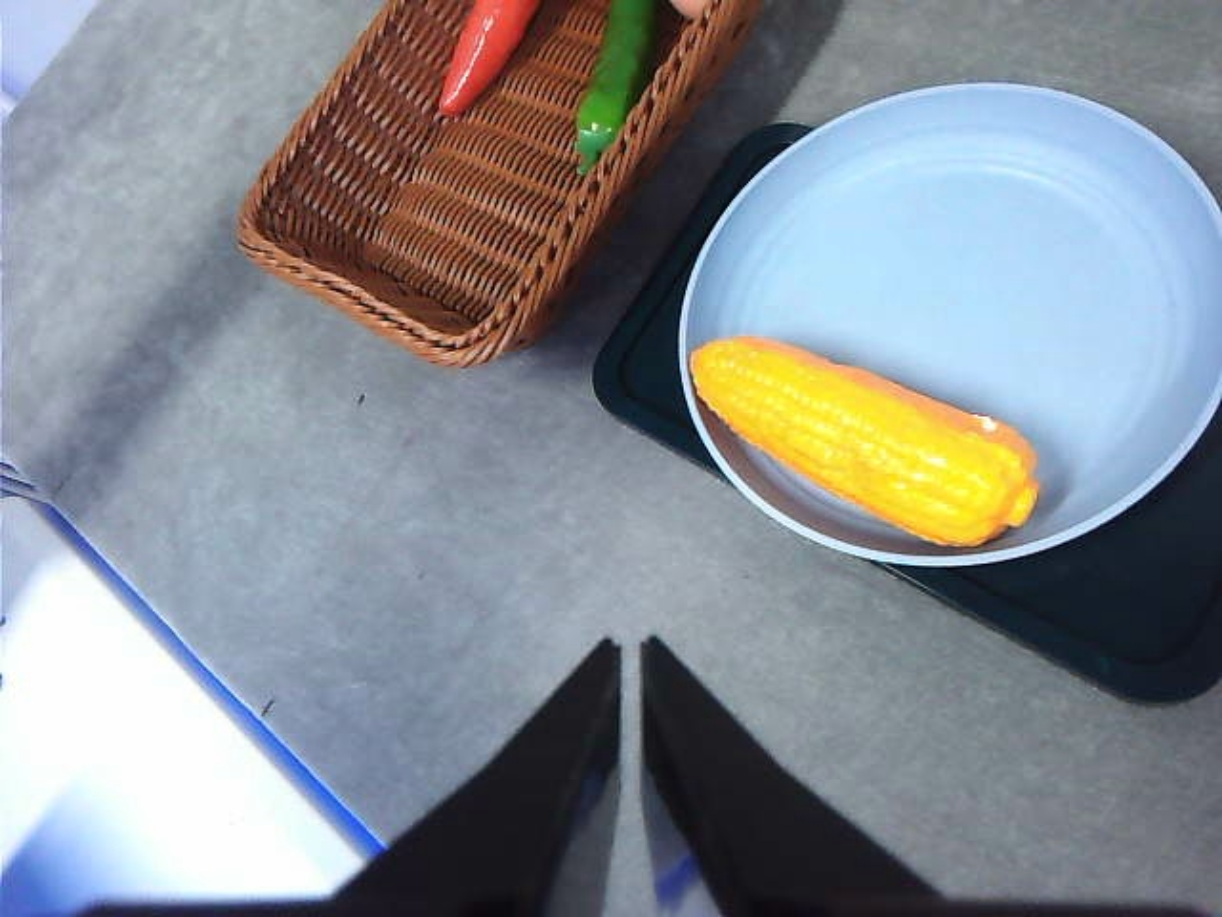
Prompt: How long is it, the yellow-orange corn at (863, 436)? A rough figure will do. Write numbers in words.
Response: One hundred thirty-three millimetres

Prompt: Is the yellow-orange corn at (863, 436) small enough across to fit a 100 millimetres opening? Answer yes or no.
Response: Yes

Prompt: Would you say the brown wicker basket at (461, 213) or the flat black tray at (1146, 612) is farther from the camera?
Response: The brown wicker basket

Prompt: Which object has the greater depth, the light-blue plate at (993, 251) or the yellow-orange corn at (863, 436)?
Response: The light-blue plate

